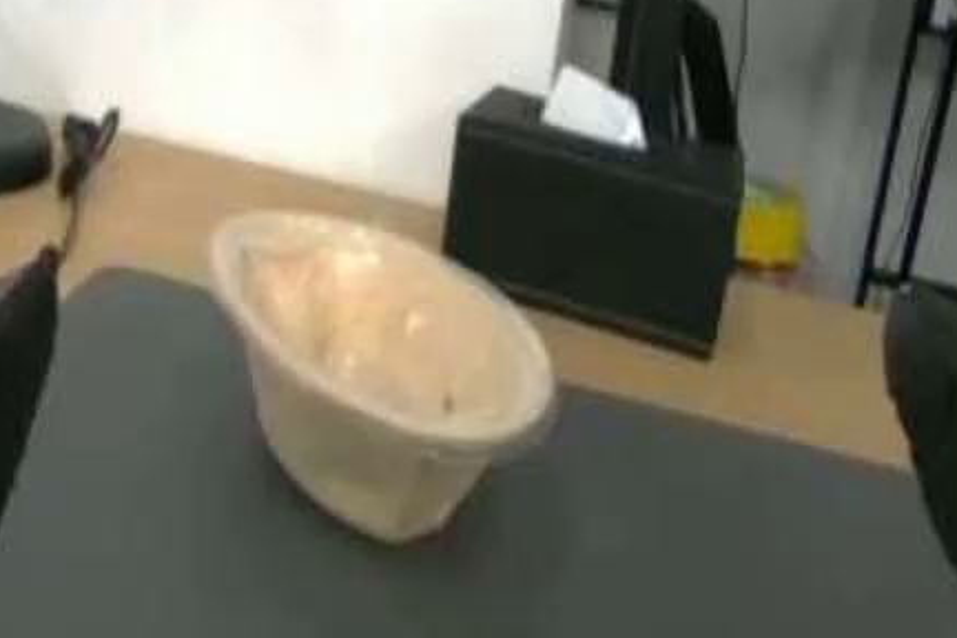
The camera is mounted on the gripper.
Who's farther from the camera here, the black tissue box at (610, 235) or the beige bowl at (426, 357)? The black tissue box, I'd say.
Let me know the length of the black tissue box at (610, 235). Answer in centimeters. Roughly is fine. I make the black tissue box at (610, 235) about 20 centimeters.
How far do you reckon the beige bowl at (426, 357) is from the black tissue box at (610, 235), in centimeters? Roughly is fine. About 23 centimeters.
